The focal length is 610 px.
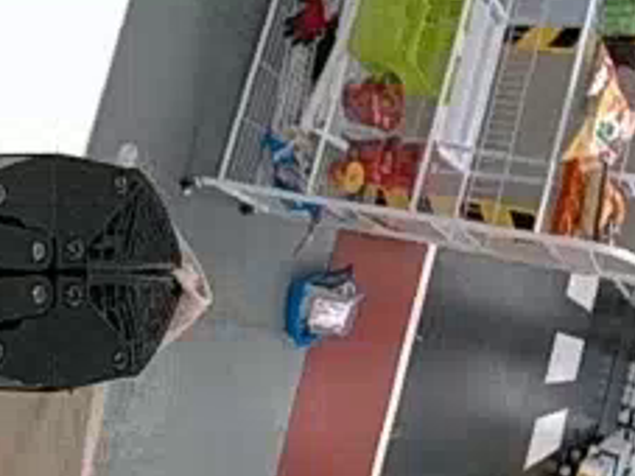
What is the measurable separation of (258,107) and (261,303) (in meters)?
0.617

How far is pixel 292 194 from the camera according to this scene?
1.456m

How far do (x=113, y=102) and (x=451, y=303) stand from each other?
241.9 cm

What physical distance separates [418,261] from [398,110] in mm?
1485

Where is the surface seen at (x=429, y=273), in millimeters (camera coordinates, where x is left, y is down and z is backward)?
(-576, 180, -3051)

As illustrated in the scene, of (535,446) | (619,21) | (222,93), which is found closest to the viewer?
(619,21)

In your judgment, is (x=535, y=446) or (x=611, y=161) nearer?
(x=611, y=161)

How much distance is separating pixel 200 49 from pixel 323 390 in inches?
56.66

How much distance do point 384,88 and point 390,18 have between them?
15.7 centimetres

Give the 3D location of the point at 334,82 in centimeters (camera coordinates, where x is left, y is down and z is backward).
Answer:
(-5.5, -45.4, -181.0)

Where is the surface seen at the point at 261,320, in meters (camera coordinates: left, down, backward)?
(0.175, 0.269, -1.984)

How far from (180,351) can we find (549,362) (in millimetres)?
5075

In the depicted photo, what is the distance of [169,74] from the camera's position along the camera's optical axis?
1.549 meters

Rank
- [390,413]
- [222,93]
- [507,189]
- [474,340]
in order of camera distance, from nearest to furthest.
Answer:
[222,93] → [507,189] → [390,413] → [474,340]

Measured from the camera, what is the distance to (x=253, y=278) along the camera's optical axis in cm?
191.8

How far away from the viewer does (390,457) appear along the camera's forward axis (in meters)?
3.110

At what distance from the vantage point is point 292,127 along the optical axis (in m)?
1.656

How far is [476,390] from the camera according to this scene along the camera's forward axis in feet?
13.439

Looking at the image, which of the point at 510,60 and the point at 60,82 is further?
the point at 510,60

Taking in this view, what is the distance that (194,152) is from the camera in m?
1.652

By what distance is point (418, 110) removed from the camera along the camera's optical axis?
5.330 feet

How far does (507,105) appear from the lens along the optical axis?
78.97 inches

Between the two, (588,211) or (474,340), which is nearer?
(588,211)
